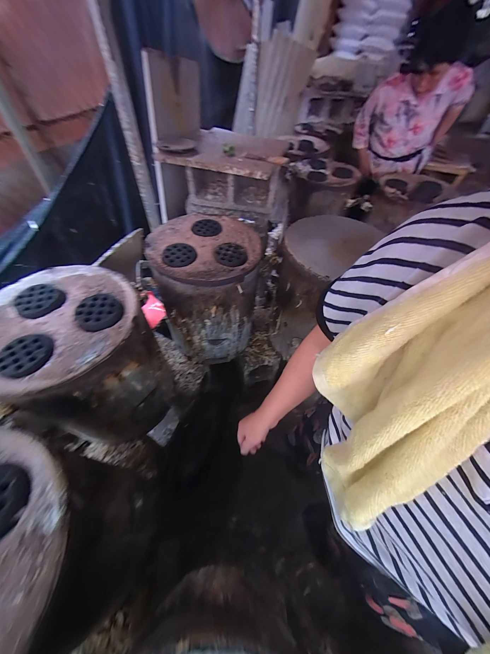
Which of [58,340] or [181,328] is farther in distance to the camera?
[181,328]

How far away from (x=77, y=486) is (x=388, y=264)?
0.54 meters

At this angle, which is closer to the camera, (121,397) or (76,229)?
(121,397)

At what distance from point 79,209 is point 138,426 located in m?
1.14

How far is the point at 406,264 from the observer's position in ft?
0.61

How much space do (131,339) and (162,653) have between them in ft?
1.57

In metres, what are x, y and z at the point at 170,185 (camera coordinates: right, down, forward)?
(-0.308, -0.586, 0.988)

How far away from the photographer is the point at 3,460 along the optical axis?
39.8cm

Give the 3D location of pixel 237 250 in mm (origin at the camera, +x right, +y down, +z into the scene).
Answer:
(-23, -246, 762)

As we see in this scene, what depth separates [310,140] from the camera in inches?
63.61

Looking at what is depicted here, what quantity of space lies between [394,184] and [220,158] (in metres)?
0.94

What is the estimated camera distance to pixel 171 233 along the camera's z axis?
0.80m

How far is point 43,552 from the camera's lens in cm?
32.8

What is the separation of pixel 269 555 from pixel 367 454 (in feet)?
3.65

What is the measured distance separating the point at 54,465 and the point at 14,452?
0.294 ft

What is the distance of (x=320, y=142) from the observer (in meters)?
1.64

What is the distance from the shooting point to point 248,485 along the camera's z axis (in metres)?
1.11

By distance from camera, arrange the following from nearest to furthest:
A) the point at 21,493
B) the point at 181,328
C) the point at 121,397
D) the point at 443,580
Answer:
the point at 443,580, the point at 21,493, the point at 121,397, the point at 181,328

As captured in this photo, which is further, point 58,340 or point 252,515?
point 252,515

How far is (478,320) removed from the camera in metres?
0.12

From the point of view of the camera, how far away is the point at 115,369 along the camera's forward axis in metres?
0.55

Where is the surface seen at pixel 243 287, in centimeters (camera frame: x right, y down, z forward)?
(-0.6, -12.3, 74.7)

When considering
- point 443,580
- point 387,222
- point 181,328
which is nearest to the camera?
point 443,580
